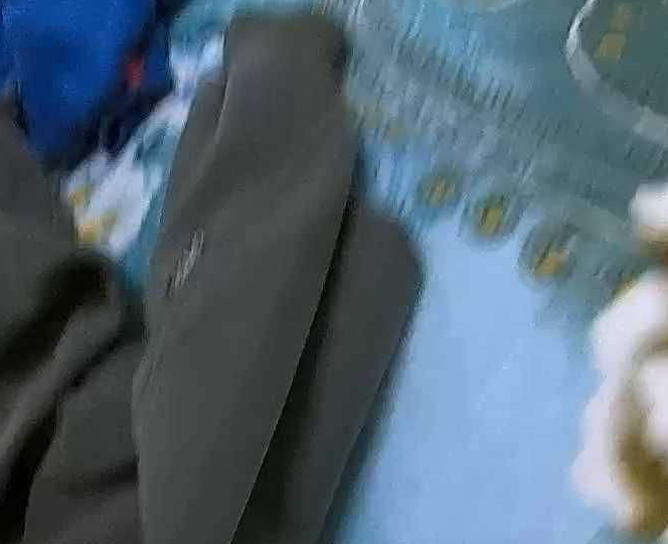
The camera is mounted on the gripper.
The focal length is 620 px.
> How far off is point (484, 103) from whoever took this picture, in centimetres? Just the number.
24.7
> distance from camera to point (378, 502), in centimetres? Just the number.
20.5
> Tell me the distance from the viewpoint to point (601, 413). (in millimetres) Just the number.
179
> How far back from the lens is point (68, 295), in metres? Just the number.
0.301
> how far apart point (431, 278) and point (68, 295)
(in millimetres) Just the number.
188
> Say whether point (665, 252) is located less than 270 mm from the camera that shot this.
yes
